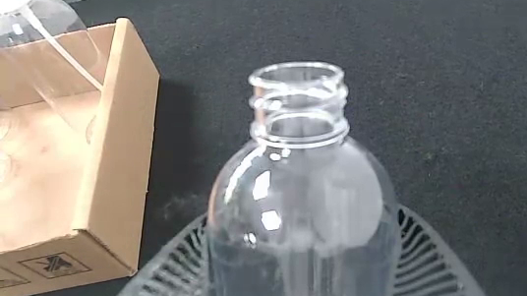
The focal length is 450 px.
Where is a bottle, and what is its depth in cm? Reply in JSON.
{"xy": [46, 44], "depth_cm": 22.2}
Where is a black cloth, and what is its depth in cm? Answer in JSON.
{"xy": [475, 27], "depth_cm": 27.8}
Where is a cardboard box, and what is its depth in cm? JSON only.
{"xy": [80, 221], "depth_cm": 18.6}
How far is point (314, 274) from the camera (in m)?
0.108
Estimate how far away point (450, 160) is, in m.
0.230
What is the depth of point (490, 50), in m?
0.266
